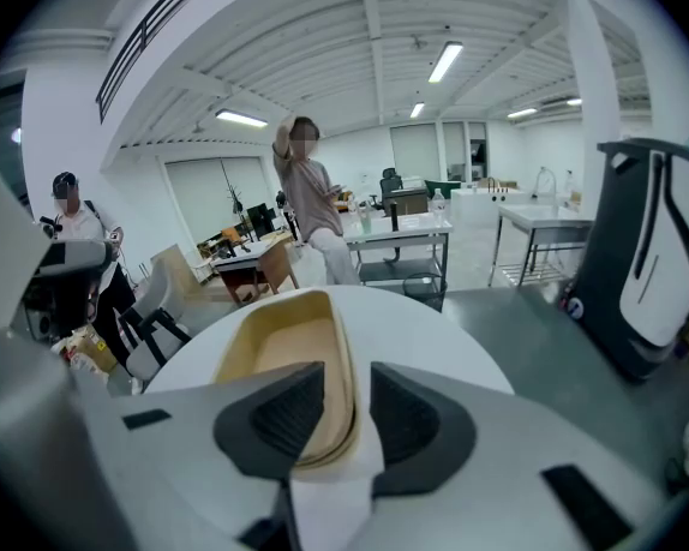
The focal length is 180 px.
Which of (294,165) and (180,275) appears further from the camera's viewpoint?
(180,275)

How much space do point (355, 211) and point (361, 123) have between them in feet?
14.926

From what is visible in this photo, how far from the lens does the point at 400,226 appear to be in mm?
1142

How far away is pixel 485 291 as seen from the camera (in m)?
1.093

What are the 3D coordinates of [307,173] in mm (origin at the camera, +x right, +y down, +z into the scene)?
(-250, -688, 1111)

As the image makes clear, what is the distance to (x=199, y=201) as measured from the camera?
10.232ft

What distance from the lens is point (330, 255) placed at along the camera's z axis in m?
1.019

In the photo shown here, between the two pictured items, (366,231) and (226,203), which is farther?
(226,203)

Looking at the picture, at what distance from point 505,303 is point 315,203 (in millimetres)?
1439

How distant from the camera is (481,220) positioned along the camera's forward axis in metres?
2.860

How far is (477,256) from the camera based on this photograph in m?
2.004

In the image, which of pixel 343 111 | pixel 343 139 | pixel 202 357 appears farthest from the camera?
pixel 343 139

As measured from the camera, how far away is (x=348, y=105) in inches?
123.05

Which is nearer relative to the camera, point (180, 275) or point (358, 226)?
point (358, 226)

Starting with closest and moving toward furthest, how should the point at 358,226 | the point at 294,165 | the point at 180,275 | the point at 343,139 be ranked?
the point at 294,165
the point at 358,226
the point at 180,275
the point at 343,139

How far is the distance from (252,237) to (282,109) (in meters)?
3.131

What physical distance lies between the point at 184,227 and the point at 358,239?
11.769 ft

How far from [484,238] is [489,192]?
1.093 meters

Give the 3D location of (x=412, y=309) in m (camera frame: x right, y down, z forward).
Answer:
(0.099, 0.050, 0.254)

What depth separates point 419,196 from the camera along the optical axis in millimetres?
2828

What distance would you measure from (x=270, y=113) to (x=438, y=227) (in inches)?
150.59

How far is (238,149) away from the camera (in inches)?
148.31

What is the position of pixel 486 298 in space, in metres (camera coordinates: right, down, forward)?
(0.961, 0.159, 1.031)
